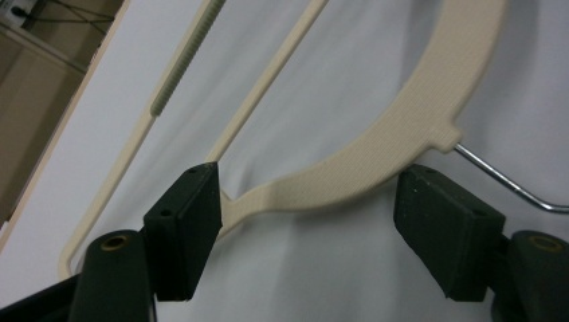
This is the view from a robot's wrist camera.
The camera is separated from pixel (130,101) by 25.7 centimeters.
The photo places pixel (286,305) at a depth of 11.9 centimeters.
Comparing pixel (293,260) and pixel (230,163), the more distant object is pixel (230,163).
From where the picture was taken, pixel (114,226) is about 20.2 centimeters away.
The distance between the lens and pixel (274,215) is 13.7 centimeters.
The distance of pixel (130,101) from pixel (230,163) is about 15.1 centimeters.
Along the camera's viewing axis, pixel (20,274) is 25.0 centimeters out.
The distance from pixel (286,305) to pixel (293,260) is 1.7 centimeters.
